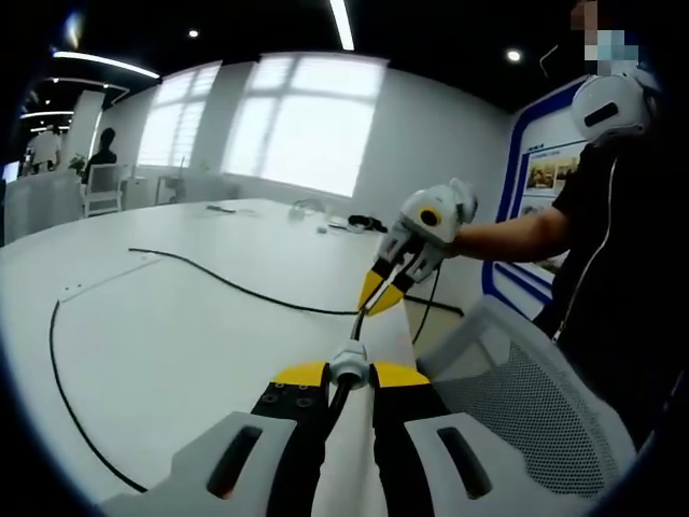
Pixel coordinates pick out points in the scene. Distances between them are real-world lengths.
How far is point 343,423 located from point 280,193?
8.420ft

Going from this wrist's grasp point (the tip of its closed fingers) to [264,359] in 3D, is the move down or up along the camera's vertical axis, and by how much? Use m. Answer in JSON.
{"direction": "down", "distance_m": 0.070}

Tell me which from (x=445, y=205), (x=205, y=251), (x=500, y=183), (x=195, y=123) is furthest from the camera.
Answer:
(x=195, y=123)

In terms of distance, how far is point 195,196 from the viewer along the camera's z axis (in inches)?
99.66

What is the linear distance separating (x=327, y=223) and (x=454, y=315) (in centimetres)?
189.4

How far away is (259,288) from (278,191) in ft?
7.46

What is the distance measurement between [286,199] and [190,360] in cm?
244.8

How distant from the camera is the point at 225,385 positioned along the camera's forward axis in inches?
7.96

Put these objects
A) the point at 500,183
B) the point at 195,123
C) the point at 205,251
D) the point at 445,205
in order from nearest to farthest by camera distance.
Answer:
the point at 445,205, the point at 205,251, the point at 500,183, the point at 195,123

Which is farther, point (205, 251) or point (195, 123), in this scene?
point (195, 123)

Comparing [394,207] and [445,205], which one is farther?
[394,207]

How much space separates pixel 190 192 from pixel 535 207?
13.149ft

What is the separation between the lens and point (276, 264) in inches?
23.26

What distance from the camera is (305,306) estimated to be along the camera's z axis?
42.4 cm

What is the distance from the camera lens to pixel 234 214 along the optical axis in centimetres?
106.6

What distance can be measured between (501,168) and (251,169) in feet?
9.57

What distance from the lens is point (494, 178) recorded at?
6.633ft

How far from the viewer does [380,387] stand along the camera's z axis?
3.15 inches

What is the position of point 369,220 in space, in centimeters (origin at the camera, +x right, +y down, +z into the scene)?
(16.3, -30.6, 169.4)

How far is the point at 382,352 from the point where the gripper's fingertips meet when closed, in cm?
24.8

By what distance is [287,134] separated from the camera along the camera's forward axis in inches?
89.58

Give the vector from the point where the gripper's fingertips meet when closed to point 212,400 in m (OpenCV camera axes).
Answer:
(-0.146, 0.088, 0.060)

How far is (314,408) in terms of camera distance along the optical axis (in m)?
0.07

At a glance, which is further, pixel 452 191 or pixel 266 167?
pixel 266 167

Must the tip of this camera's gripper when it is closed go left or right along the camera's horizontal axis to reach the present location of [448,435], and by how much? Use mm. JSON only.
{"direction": "right", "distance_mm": 28}

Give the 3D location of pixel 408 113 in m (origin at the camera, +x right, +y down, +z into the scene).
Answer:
(0.652, -1.588, 2.030)

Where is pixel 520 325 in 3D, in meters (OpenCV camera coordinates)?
(0.221, 0.083, 0.222)
